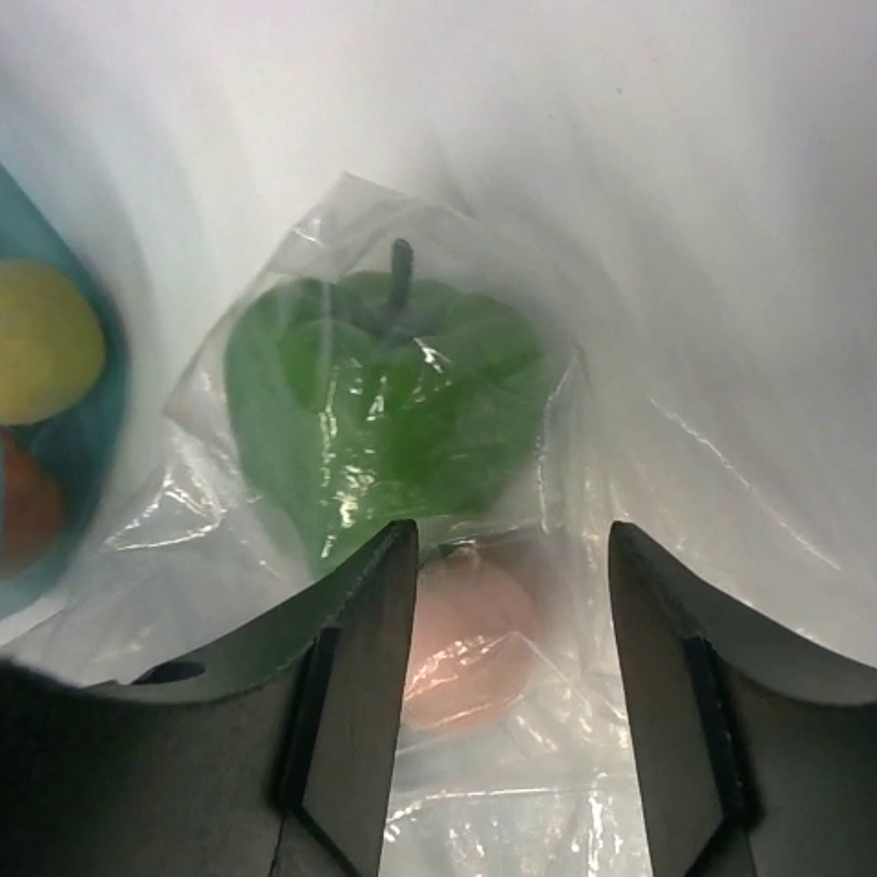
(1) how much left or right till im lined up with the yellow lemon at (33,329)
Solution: 17.8 cm to the left.
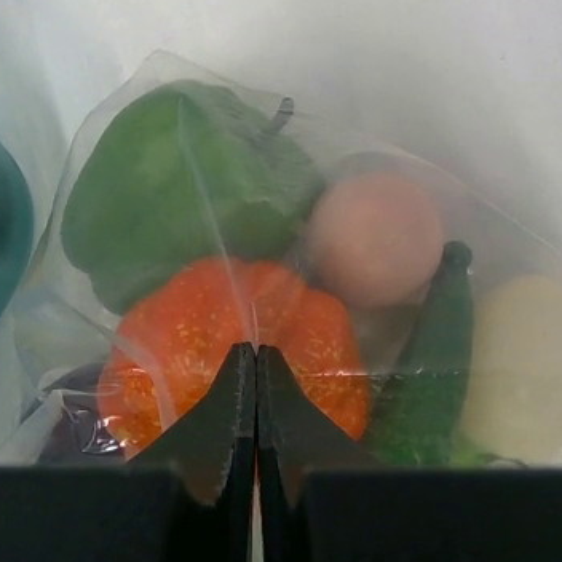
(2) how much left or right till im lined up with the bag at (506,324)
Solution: 8.7 cm to the right.
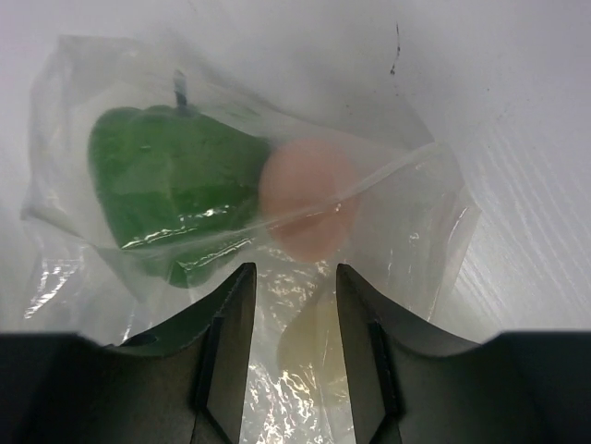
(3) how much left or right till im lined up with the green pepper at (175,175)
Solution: 5.5 cm to the left.
